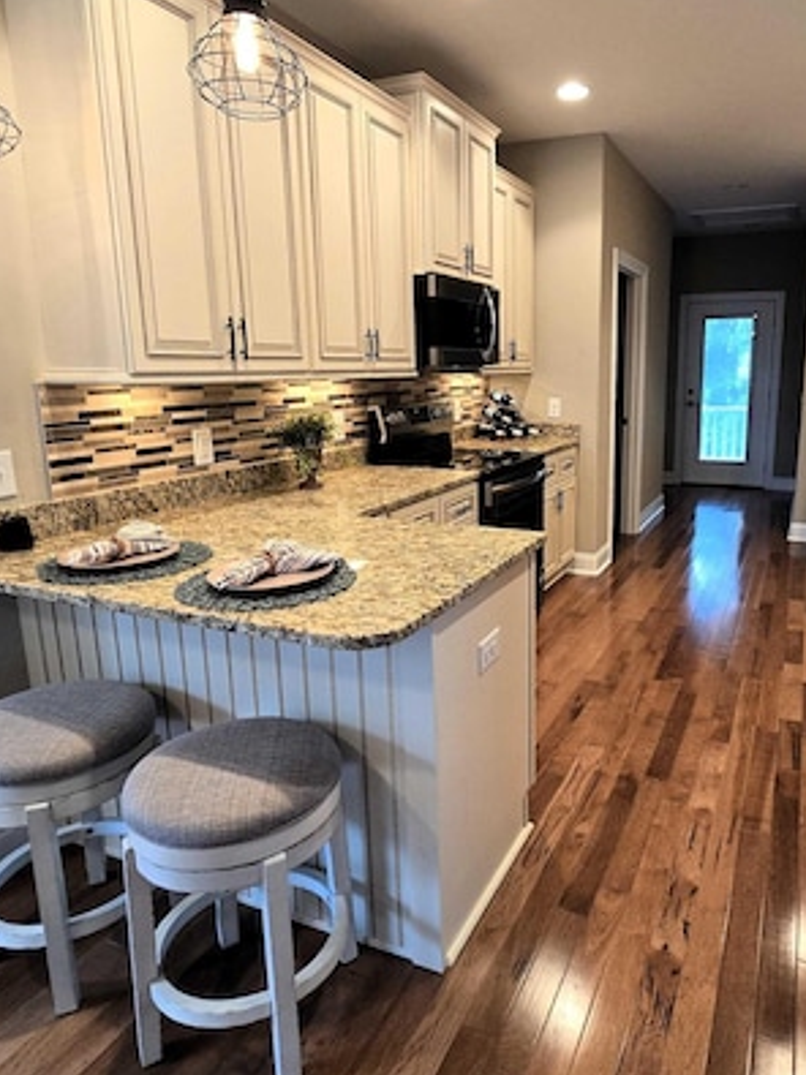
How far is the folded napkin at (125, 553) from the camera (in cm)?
176.0
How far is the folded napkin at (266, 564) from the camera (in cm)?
162.5
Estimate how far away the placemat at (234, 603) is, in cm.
152.0
